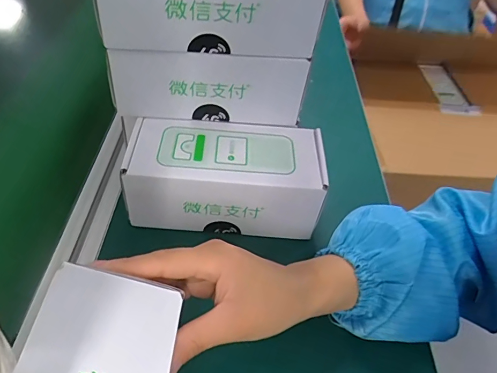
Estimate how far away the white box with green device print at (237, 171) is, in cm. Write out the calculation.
Opposite edges: (120, 169), (328, 185)
Real size ≈ 20.9 cm
Size in the image = √((328 − 120)² + (185 − 169)²) = 209 px
Focal length ≈ 400 px
Distance = focal length × real size / size in the image = 400 × 20.9 / 209 = 40.0 cm
